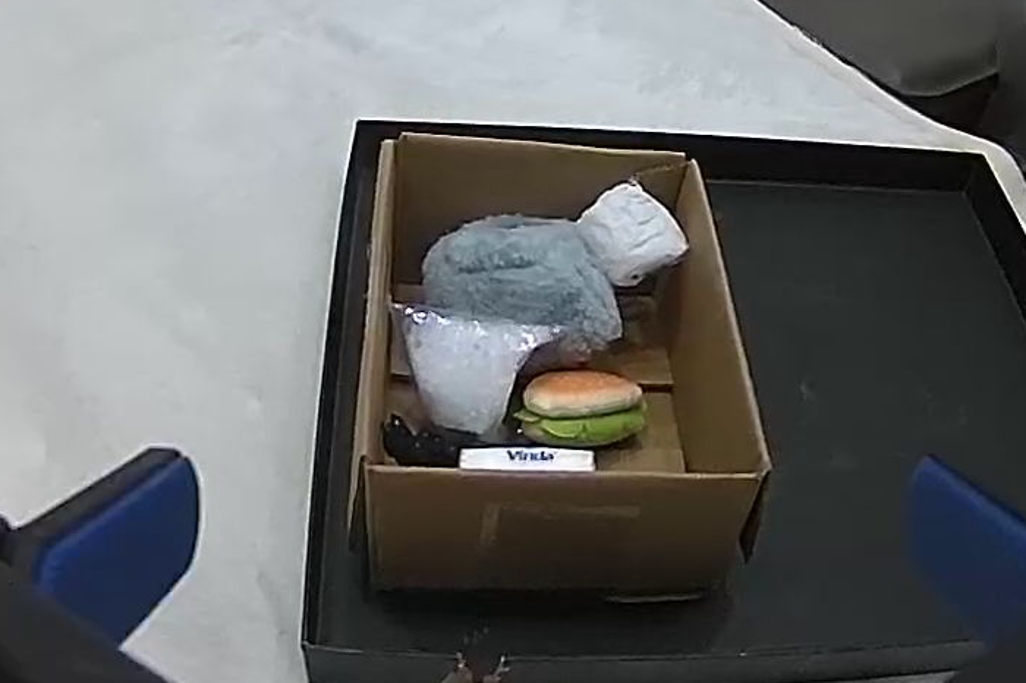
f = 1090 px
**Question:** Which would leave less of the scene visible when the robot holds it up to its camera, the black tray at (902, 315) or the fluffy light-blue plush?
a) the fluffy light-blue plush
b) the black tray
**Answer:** b

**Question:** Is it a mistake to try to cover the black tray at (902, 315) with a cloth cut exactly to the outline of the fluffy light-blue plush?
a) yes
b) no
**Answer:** a

